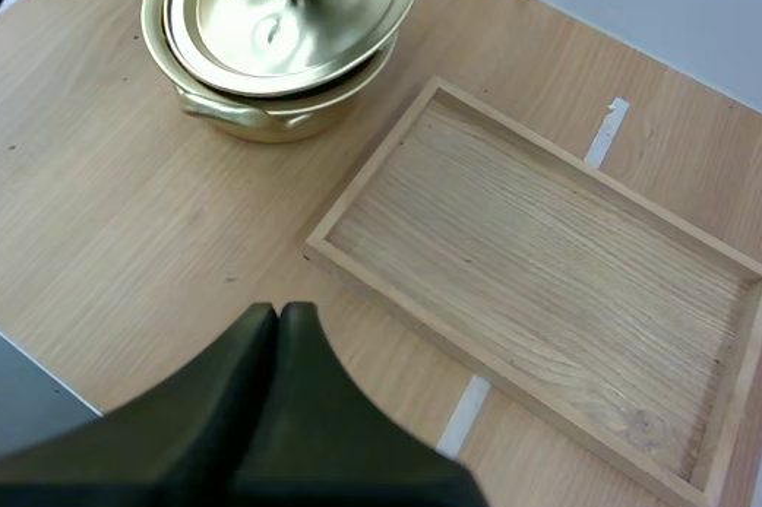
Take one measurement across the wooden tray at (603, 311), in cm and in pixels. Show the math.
Actual span ≈ 25.9 cm
Edges: (376, 153), (743, 403)
Apparent span = √((743 − 376)² + (403 − 153)²) = 444 px
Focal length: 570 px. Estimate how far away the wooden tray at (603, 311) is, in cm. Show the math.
Distance = focal length × actual span ÷ apparent span = 570 × 25.9 ÷ 444 = 33.2 cm
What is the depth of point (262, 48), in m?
0.347
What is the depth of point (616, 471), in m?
0.320
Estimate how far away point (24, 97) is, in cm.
40.3
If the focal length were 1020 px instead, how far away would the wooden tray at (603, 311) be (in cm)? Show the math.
Distance = focal length × actual span ÷ apparent span = 1020 × 25.9 ÷ 444 = 59.5 cm
